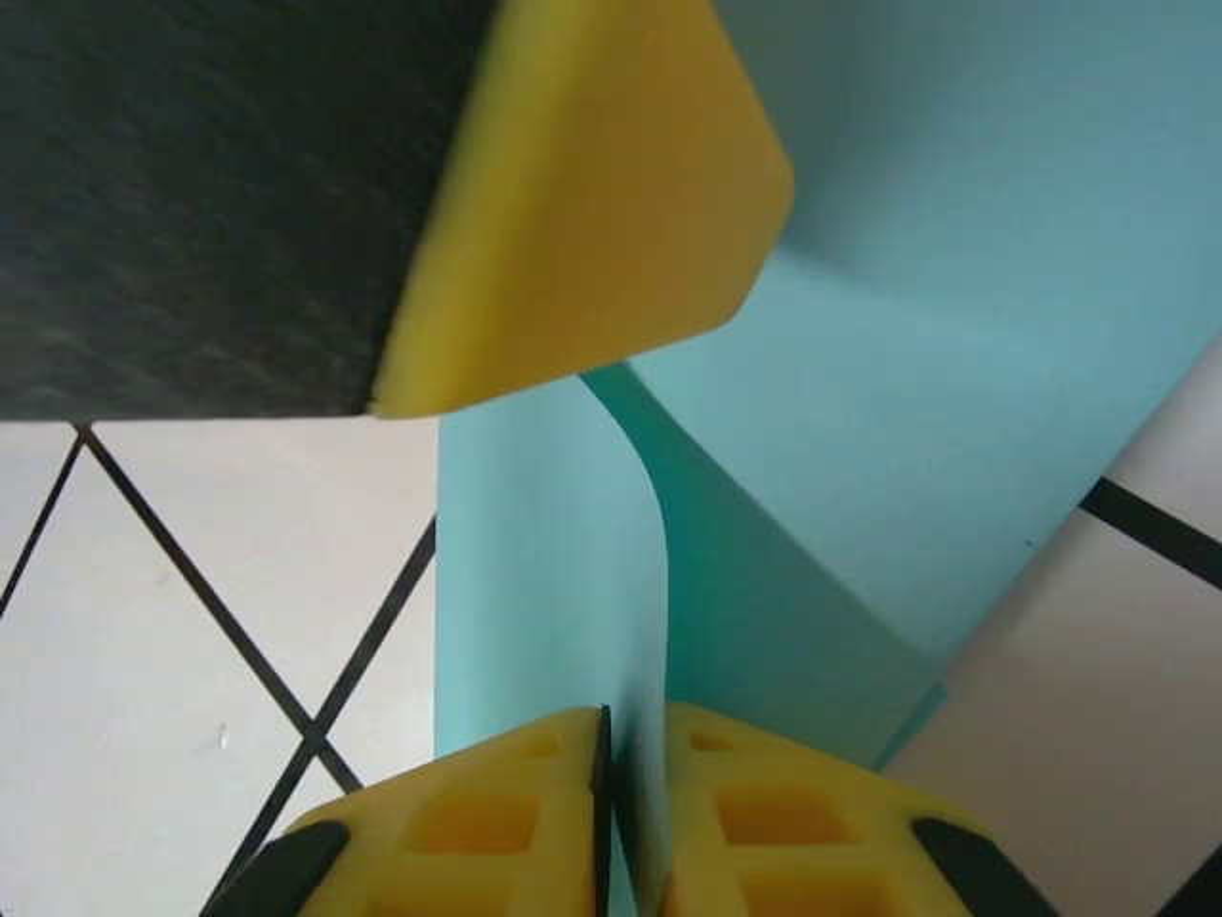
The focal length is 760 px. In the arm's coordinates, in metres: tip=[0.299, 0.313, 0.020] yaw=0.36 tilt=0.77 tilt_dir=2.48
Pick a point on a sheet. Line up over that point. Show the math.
Sheet: pixel (545, 574)
Spot straight below the gripper: (627, 745)
Gap right in the picture ≈ -0.013 m
Gap up in the picture ≈ 0.021 m
Picture right, in the arm's axes = (cos(yaw), sin(yaw)) = (cos(0.36), sin(0.36)) = (0.936, 0.352)
Picture up, in the arm's axes = (-sin(yaw), cos(yaw)) = (-0.352, 0.936)
Move = gap right · picture right + gap up · picture up = -0.013 · (0.936, 0.352) + 0.021 · (-0.352, 0.936) = (-0.020, 0.015) m
Target = tip + move = (0.299, 0.313) + (-0.020, 0.015) = (0.279, 0.328) m
Length of the move = √((-0.020)² + 0.015²) = 0.025 m
Already lined up (within 0.02 m)? 0.025 ≥ 0.02, so no
